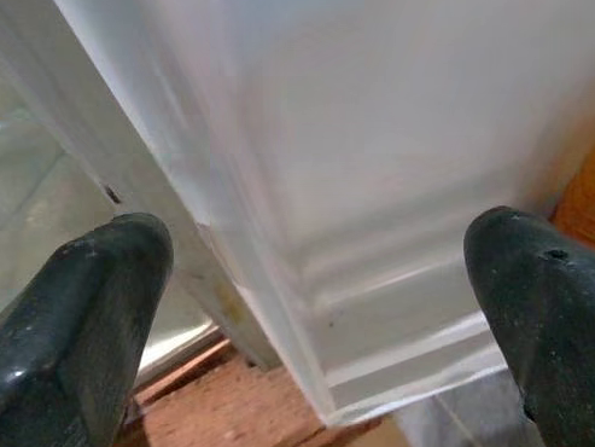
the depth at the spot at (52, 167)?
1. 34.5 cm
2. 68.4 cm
1.

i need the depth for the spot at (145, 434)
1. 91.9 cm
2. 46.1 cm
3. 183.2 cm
2.

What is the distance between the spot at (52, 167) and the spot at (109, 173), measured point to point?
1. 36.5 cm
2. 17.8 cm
2.

